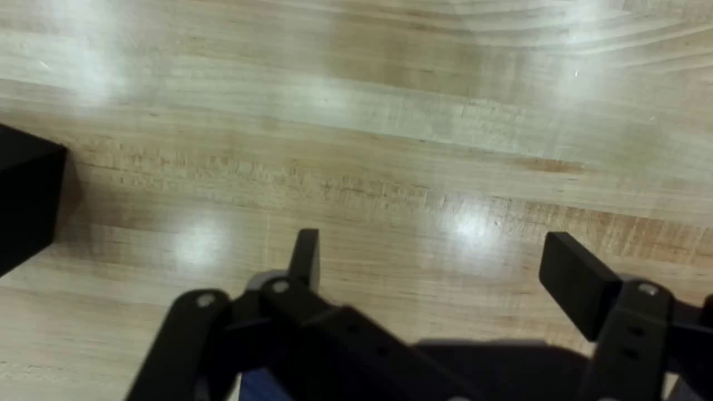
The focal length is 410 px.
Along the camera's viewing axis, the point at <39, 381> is 28.9 cm out.
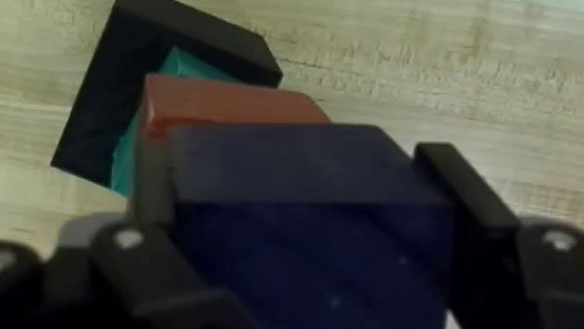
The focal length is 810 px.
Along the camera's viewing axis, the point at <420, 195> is 14.9 cm out.
